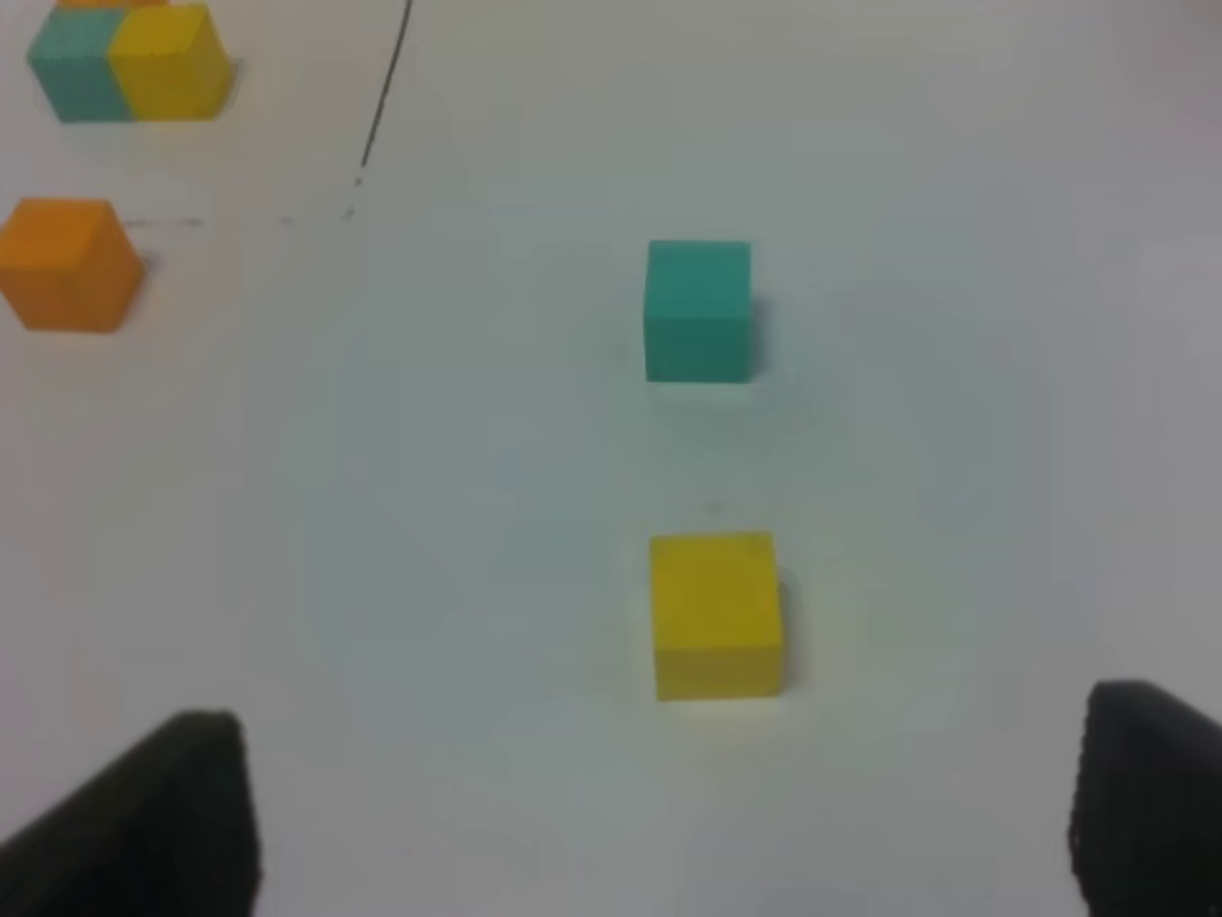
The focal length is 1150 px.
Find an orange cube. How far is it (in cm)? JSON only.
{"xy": [67, 264], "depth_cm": 45.6}
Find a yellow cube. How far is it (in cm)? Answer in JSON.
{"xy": [716, 614], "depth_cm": 35.5}
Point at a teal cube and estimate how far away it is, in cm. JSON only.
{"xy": [697, 312], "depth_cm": 43.1}
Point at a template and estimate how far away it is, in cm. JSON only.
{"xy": [128, 63], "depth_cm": 54.3}
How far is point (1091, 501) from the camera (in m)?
0.412
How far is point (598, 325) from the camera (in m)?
0.479
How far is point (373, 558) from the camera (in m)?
0.413
